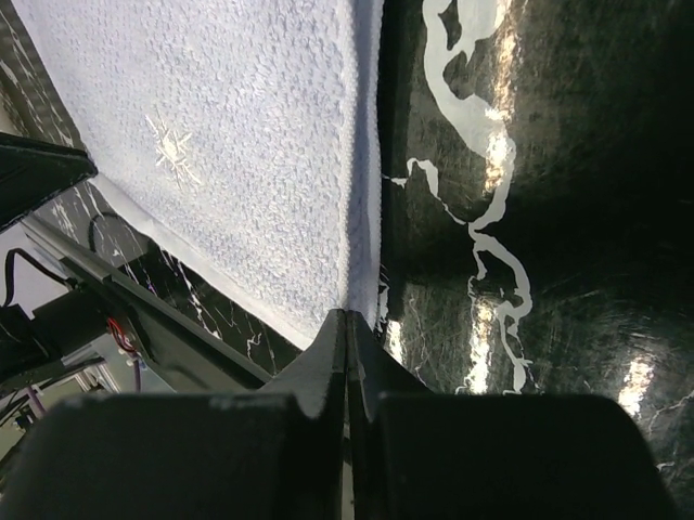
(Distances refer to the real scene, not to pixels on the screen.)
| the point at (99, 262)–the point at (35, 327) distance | 9.3cm |
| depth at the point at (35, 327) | 43.7cm |
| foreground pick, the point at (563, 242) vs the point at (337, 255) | The point at (563, 242) |
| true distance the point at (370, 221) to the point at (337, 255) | 2.4cm |
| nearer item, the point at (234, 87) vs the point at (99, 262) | The point at (234, 87) |
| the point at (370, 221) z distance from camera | 14.1cm |
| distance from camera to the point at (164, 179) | 22.8cm |
